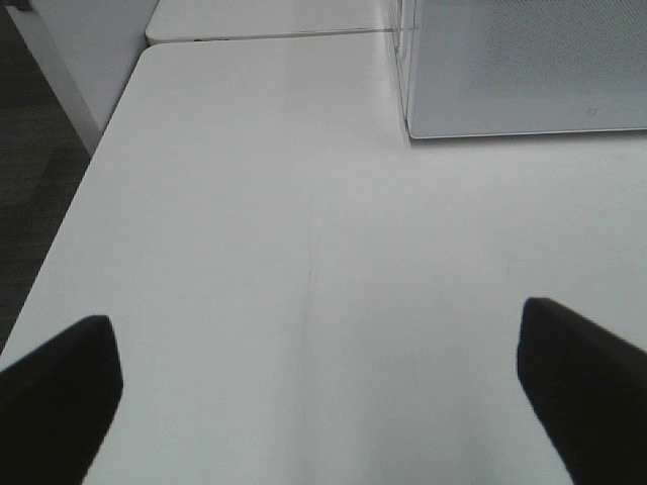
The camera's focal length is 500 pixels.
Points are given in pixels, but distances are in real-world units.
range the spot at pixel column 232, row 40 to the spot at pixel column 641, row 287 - 59.2 centimeters
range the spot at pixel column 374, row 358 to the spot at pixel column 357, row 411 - 4.3 centimeters
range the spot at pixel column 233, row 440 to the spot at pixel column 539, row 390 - 29.2 centimeters
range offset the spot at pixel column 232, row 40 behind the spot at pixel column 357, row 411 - 36.3 centimeters
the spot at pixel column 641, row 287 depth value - 41.0 centimeters
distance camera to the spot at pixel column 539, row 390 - 11.3 centimeters
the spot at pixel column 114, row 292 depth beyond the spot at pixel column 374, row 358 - 6.0 centimeters
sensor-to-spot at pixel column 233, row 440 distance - 35.6 centimeters
